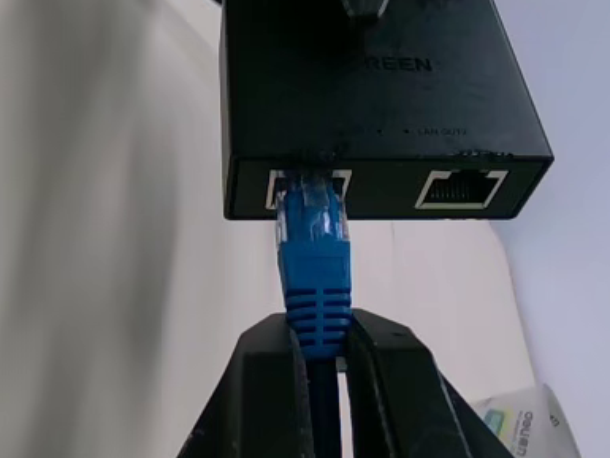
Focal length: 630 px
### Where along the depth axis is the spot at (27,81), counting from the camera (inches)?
7.5 inches.

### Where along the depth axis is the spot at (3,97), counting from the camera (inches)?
7.1 inches.

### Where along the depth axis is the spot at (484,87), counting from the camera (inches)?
5.1 inches.

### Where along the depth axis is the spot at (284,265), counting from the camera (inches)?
3.9 inches.

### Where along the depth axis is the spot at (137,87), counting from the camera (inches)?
9.7 inches.

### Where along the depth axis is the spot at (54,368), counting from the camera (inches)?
6.2 inches.

